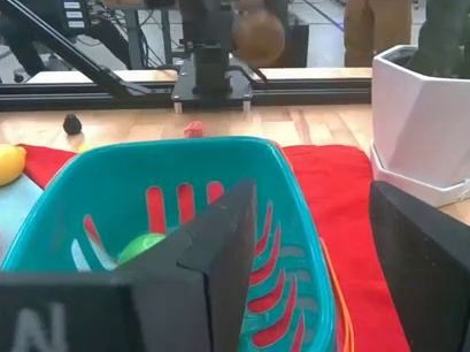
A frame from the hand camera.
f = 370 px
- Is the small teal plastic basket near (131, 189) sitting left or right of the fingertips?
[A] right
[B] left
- [B]
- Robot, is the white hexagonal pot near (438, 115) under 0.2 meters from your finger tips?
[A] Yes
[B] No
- [B]
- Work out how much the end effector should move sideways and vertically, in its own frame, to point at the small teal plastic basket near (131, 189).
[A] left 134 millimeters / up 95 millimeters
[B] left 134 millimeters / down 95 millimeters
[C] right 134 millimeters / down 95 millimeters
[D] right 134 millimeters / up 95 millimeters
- [B]
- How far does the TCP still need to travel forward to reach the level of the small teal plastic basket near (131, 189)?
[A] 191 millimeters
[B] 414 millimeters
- [A]
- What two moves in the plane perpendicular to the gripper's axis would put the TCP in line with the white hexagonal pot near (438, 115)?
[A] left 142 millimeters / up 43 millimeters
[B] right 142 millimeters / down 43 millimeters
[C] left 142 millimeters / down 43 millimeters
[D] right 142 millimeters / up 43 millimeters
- [B]
